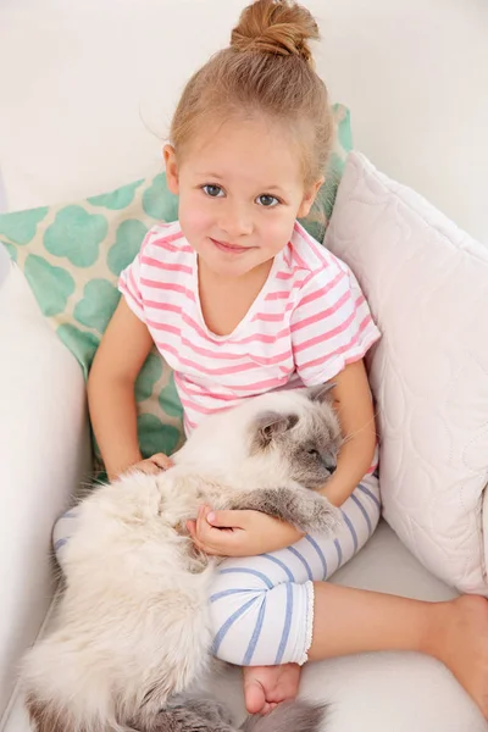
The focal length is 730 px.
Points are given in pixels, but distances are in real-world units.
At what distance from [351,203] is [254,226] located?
0.27m

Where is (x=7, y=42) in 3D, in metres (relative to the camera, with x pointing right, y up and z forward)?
(-0.38, 0.53, 1.19)

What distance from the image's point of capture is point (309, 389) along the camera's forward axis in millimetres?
1087

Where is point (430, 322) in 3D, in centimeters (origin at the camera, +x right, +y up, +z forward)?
(26, 6, 101)

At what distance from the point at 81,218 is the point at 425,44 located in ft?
2.02

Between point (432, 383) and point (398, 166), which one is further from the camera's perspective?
point (398, 166)

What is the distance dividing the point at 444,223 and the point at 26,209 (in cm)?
69

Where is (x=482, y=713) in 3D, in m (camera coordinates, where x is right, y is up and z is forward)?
(0.29, -0.42, 0.89)

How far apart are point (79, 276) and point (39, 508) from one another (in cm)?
40

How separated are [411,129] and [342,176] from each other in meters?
0.14

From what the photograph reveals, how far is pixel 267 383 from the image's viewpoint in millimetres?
1140

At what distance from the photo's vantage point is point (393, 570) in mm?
1092

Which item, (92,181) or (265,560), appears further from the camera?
(92,181)

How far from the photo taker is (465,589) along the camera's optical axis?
102cm

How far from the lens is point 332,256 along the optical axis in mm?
1122

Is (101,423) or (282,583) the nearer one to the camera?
(282,583)

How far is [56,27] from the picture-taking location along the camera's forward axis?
1.19m

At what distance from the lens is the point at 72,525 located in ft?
3.47

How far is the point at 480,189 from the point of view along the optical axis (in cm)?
120

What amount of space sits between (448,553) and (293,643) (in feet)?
0.81

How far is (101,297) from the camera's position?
123 centimetres
